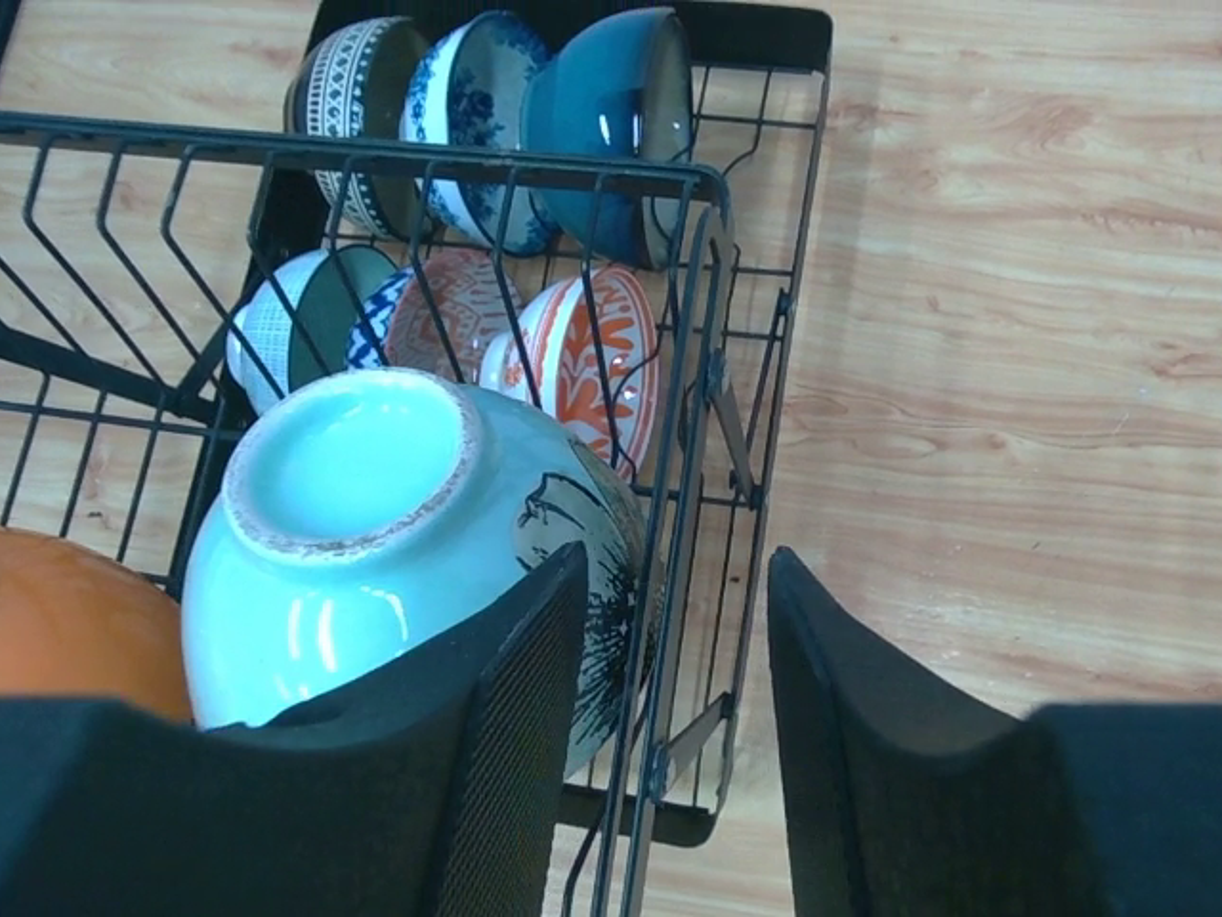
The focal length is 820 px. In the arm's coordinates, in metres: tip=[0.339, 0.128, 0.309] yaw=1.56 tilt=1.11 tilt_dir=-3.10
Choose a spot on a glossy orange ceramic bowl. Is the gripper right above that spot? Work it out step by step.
Glossy orange ceramic bowl: at (33, 619)
Spot straight below the gripper: (760, 624)
Offset right in the image ~ -0.162 m
Offset up in the image ~ -0.009 m
Image right, in the arm's axes = (cos(yaw), sin(yaw)) = (cos(1.56), sin(1.56)) = (0.011, 1.000)
Image up, in the arm's axes = (-sin(yaw), cos(yaw)) = (-1.000, 0.011)
Move = offset right * image right + offset up * image up = -0.162 * (0.011, 1.000) + (-0.009) * (-1.000, 0.011) = (0.007, -0.162) m
Target = tip + move = (0.339, 0.128) + (0.007, -0.162) = (0.346, -0.034) m
Length of the move = sqrt(0.007**2 + (-0.162)**2) = 0.162 m
Lined up (within 0.02 m)? 0.162 >= 0.02, so no
